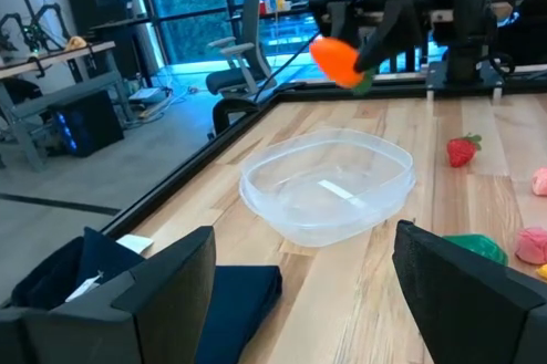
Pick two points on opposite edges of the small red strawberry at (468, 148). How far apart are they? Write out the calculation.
Real span ≈ 3.8 cm
Opposite edges: (449, 155), (479, 145)
Apparent span = sqrt((479 - 449)^2 + (155 - 145)^2) = 32 px
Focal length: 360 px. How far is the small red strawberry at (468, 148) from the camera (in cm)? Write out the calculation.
Distance from the camera = focal length * real span / apparent span = 360 * 3.8 / 32 = 42.8 cm
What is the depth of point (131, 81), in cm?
427.1
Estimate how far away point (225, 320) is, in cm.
25.4
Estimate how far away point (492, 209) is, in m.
0.349
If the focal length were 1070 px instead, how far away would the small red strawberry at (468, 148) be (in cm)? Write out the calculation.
Distance from the camera = focal length * real span / apparent span = 1070 * 3.8 / 32 = 127.1 cm
